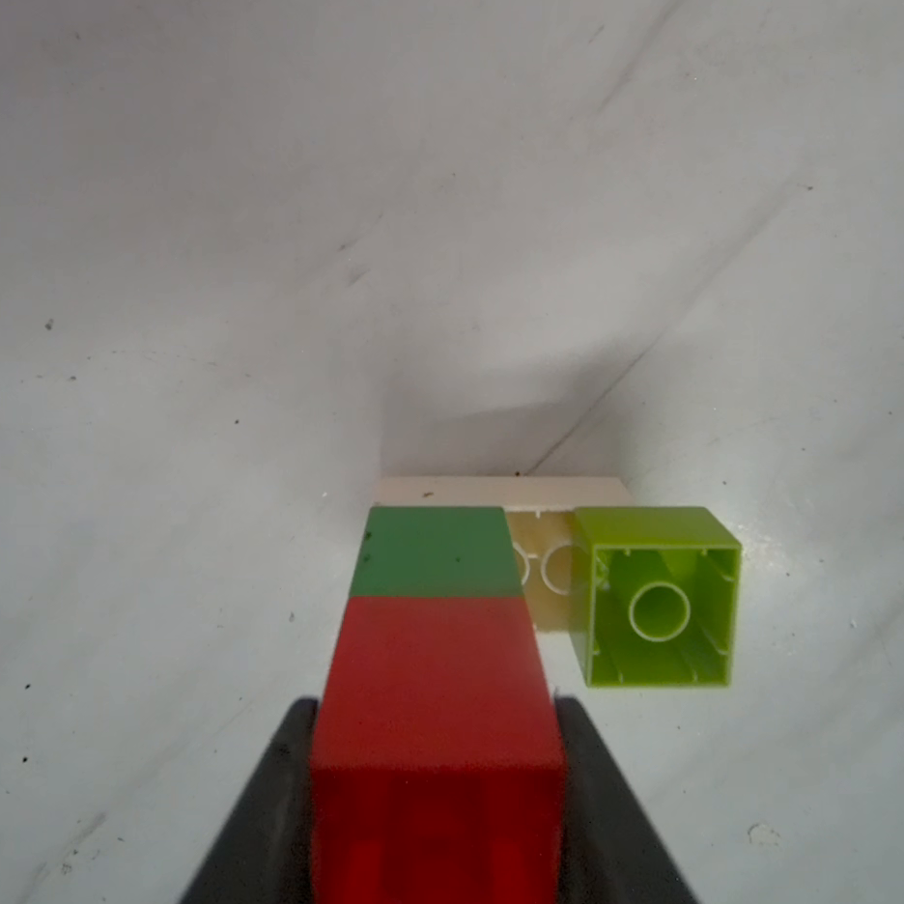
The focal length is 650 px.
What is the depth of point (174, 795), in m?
0.19
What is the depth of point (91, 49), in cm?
15.0
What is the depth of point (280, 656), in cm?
18.3
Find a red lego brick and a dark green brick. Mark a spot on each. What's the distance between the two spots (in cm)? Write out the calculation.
Red lego brick: at (439, 752), depth: about 7.9 cm
Dark green brick: at (426, 550), depth: about 13.0 cm
Difference in the image plane: about 1.0 cm
Depth difference = 13.0 - 7.9 = 5.1 cm
Straight-line distance = sqrt(difference in the image plane^2 + depth difference^2) = sqrt(1.0^2 + 5.1^2) = 5.2 cm
